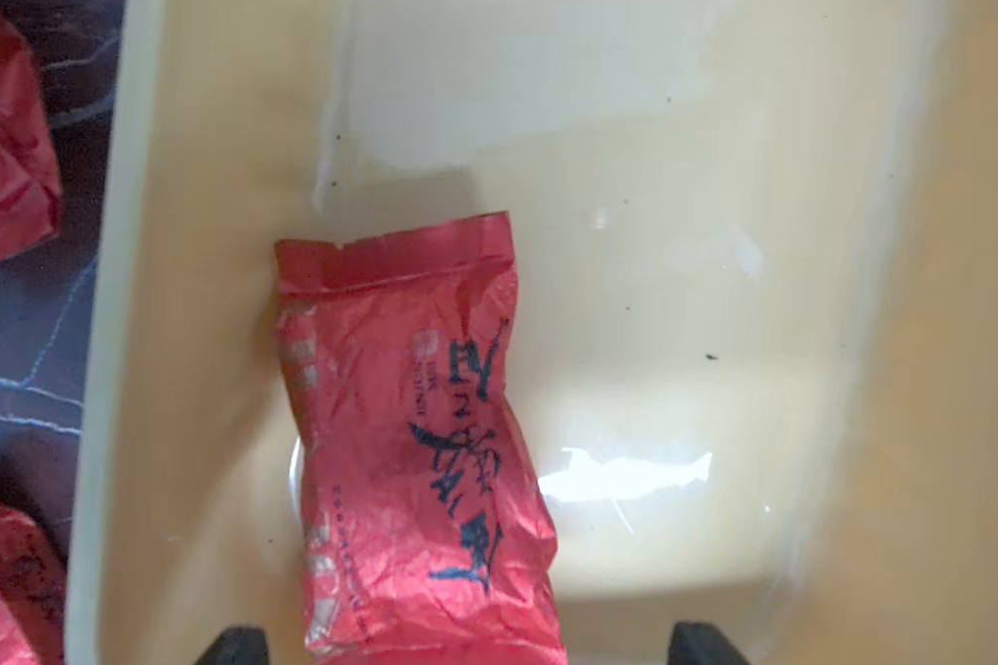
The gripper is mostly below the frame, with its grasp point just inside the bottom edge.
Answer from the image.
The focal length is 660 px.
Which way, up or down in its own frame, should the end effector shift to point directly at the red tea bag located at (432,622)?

down

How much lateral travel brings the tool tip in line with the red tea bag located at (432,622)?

left: 7 millimetres

